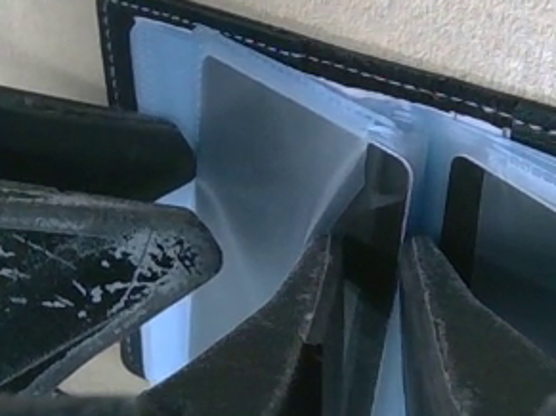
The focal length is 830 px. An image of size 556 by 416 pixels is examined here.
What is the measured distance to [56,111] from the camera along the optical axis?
16.5cm

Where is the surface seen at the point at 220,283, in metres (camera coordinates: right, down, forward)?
(-0.012, 0.017, 0.192)

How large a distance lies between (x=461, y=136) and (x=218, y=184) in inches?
2.47

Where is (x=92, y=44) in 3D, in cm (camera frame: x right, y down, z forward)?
(-4.2, -3.8, 19.8)

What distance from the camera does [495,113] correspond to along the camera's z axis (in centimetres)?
12.9

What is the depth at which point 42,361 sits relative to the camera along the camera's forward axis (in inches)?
5.61

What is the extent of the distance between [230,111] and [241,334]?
78 millimetres

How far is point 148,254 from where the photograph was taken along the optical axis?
138 mm

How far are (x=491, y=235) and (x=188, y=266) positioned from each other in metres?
0.051

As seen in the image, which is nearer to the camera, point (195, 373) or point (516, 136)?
point (195, 373)

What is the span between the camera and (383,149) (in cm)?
14.4

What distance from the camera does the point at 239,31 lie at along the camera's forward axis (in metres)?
0.160

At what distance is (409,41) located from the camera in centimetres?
13.6

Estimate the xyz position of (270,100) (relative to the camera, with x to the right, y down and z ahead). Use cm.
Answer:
(-0.1, -2.1, 16.0)

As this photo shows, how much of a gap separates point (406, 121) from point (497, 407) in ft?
0.246

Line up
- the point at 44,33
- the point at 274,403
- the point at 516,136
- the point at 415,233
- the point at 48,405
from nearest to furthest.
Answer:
the point at 48,405 → the point at 274,403 → the point at 516,136 → the point at 415,233 → the point at 44,33

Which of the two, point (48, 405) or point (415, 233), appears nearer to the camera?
point (48, 405)

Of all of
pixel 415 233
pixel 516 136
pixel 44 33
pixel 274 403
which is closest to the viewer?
pixel 274 403

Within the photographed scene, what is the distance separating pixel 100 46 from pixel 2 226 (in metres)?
0.079

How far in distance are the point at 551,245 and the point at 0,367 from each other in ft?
0.296

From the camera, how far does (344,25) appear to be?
0.144 metres

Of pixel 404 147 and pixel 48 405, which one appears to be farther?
pixel 404 147

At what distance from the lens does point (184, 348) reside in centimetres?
21.0
